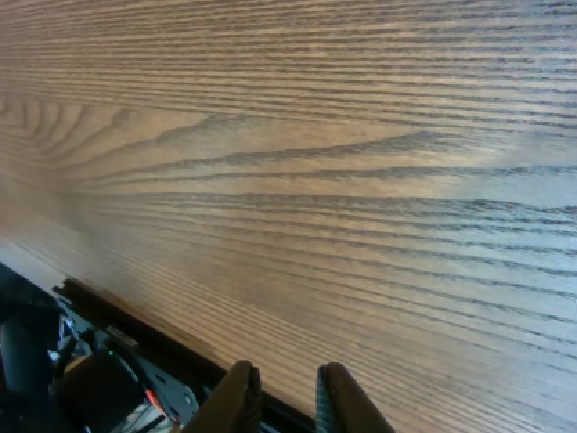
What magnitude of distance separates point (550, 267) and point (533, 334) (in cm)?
3.0

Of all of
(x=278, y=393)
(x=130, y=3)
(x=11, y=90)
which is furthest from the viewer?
(x=11, y=90)

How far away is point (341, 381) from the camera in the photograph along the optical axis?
0.081m

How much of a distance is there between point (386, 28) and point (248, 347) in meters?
0.225

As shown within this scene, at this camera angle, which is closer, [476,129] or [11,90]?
[476,129]

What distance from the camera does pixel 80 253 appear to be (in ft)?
1.394

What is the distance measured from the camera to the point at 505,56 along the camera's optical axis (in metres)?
0.125

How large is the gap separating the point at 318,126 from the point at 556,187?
8.5 cm

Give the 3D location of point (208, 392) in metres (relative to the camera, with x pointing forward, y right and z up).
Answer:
(0.331, -0.059, -0.130)

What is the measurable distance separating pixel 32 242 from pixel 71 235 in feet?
0.438

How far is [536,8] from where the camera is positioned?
11.5 cm

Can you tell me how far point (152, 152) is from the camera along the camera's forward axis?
0.261m

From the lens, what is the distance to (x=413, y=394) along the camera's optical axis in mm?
218

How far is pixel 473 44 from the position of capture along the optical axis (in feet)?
0.421

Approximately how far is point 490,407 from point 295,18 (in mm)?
177

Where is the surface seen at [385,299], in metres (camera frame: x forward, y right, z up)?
(0.199, 0.043, -0.037)

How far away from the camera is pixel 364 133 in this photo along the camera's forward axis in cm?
16.5

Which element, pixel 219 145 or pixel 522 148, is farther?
pixel 219 145

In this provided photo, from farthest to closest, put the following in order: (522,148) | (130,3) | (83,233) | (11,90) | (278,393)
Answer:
1. (83,233)
2. (11,90)
3. (278,393)
4. (130,3)
5. (522,148)

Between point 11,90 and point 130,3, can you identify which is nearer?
point 130,3

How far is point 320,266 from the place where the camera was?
0.216m

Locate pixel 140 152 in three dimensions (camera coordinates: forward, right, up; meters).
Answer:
(0.270, -0.089, 0.038)

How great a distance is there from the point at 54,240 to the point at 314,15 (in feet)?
1.326
